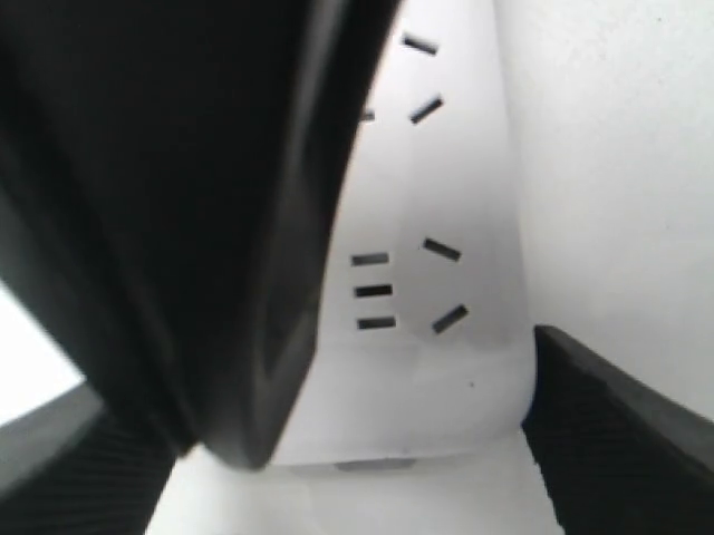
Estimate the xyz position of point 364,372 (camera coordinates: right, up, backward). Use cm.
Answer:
(0.2, -2.5, -10.5)

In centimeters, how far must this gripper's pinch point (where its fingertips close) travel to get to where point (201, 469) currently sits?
5.2

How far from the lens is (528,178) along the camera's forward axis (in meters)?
0.136

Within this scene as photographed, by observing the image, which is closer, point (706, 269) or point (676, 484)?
point (676, 484)

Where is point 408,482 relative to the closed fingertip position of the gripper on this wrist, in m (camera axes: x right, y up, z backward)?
(0.011, -0.026, -0.014)

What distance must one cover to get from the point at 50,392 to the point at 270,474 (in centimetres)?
6.3

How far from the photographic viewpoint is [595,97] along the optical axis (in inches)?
5.36

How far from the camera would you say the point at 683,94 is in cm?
13.3

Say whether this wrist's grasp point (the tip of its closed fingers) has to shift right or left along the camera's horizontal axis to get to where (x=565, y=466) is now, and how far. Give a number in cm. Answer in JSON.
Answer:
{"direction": "right", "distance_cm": 3.7}

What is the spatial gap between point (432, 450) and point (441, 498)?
0.037 metres

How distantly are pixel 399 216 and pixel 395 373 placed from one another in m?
0.030

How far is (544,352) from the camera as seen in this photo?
109 mm

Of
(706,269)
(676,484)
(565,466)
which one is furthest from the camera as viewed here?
(706,269)

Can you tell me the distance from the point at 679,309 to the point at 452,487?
68 millimetres

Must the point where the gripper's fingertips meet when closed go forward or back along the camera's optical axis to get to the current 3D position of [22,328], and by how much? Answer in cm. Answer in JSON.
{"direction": "forward", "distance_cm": 2.9}

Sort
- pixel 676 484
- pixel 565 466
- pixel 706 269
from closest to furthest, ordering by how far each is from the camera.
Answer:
pixel 676 484 → pixel 565 466 → pixel 706 269

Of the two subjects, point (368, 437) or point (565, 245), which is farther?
point (565, 245)

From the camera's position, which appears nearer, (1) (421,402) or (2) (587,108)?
(1) (421,402)

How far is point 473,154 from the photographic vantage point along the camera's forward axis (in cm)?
10.7

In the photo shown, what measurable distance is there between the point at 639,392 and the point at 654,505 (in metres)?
0.018

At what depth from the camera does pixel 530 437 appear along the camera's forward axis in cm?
11.8

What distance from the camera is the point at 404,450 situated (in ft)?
0.340

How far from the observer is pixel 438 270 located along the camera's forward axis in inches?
4.16

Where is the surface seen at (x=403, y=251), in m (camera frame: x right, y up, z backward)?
(0.009, -0.002, -0.107)

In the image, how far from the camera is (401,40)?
0.360 feet

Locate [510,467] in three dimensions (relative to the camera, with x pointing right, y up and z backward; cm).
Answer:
(3.7, -5.3, -13.1)
